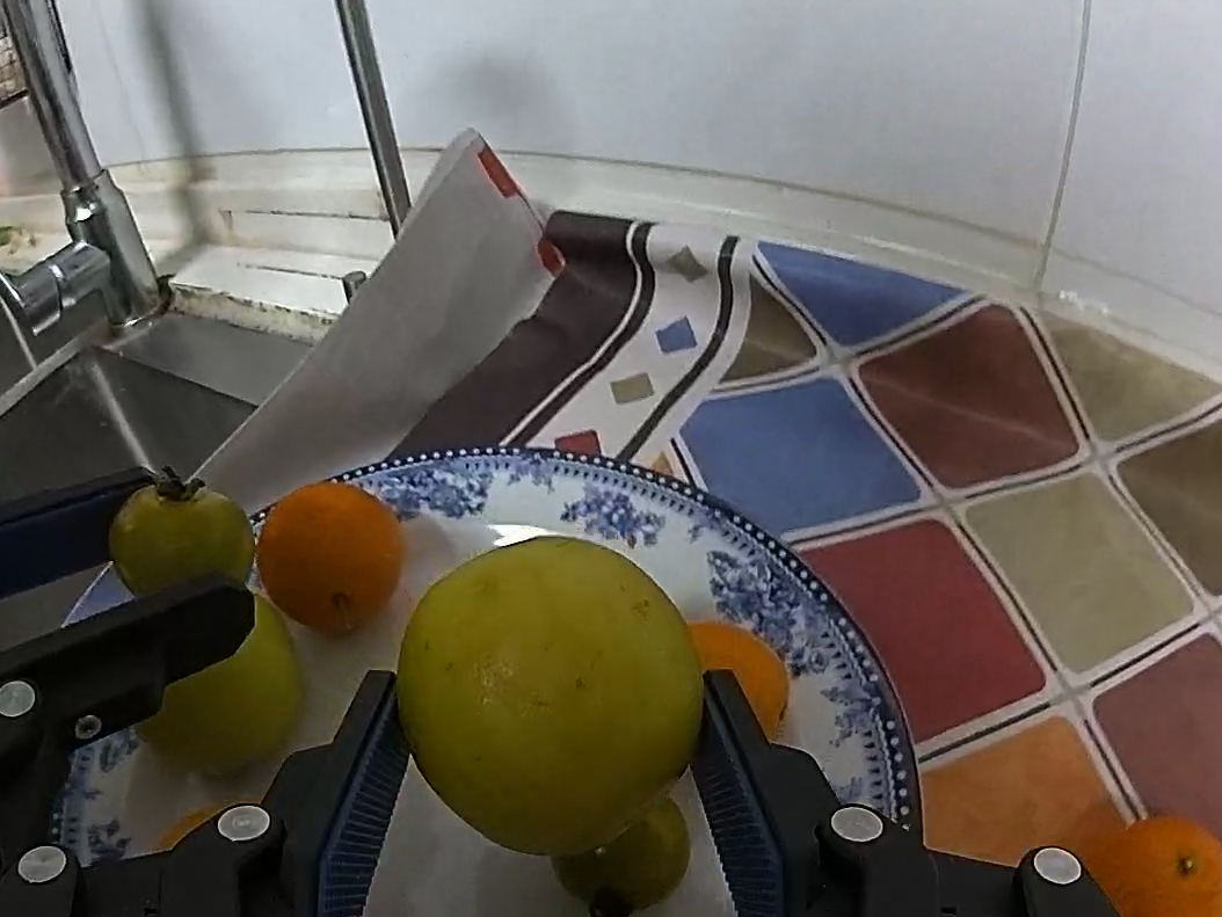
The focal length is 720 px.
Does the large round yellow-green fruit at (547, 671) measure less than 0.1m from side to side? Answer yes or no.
yes
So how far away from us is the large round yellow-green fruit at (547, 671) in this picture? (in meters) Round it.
The range from the camera to the large round yellow-green fruit at (547, 671) is 0.10m.
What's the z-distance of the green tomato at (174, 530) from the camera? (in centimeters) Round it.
The green tomato at (174, 530) has a depth from the camera of 12cm.
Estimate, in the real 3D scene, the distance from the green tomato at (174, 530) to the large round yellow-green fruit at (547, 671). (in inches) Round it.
The direct distance between the green tomato at (174, 530) and the large round yellow-green fruit at (547, 671) works out to 3in.
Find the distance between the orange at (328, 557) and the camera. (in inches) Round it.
The orange at (328, 557) sits 7in from the camera.
